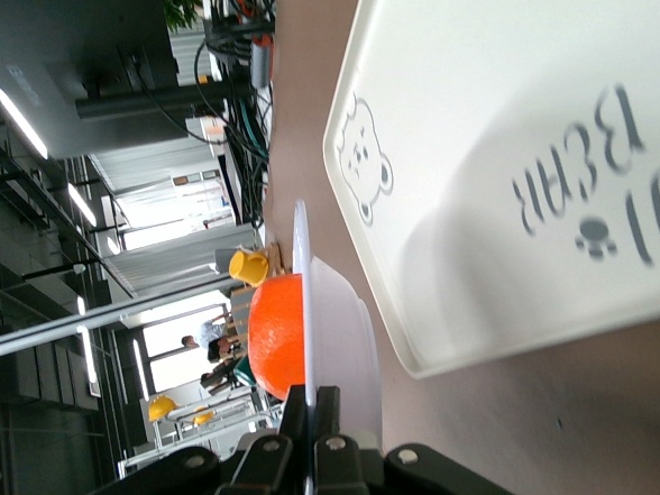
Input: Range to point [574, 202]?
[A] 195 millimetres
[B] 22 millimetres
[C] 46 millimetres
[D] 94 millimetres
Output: A
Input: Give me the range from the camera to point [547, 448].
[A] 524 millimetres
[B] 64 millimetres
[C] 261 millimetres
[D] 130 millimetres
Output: C
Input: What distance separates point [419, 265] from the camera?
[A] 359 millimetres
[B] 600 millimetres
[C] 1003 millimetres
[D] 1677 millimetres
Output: A
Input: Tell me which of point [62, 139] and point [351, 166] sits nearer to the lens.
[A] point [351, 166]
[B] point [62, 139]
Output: A
